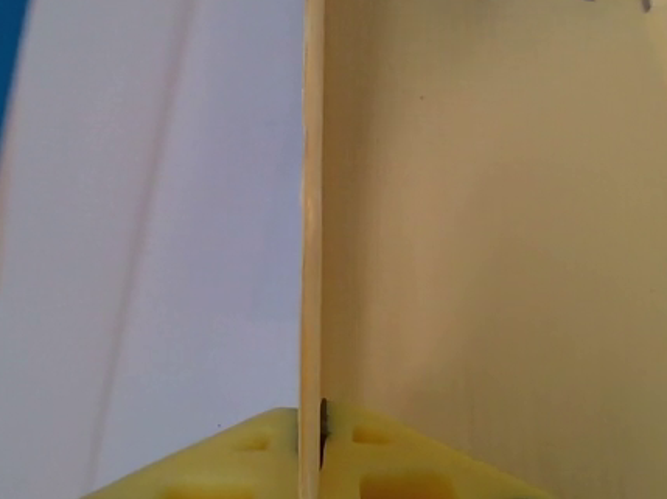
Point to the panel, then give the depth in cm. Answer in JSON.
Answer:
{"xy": [504, 230], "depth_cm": 16.1}

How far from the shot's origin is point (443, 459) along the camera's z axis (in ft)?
0.244

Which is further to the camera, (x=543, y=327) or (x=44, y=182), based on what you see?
(x=44, y=182)

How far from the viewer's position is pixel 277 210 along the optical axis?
1.178ft

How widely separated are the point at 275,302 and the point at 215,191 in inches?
4.71

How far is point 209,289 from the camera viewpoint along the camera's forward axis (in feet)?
1.369

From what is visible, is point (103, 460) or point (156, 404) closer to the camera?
point (156, 404)

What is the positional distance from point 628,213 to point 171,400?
359mm

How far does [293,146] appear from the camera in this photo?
0.354m

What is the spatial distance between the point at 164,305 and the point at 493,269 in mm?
367

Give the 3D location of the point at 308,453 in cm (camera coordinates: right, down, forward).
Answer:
(-0.3, 2.5, 7.6)

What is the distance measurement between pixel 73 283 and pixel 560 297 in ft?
1.493

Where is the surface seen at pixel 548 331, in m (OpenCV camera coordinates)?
(0.053, 0.020, 0.156)

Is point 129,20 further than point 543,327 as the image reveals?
Yes

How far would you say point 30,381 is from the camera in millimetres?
514

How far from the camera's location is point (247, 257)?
0.382 metres

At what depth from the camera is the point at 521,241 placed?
0.161 m

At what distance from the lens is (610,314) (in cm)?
16.0
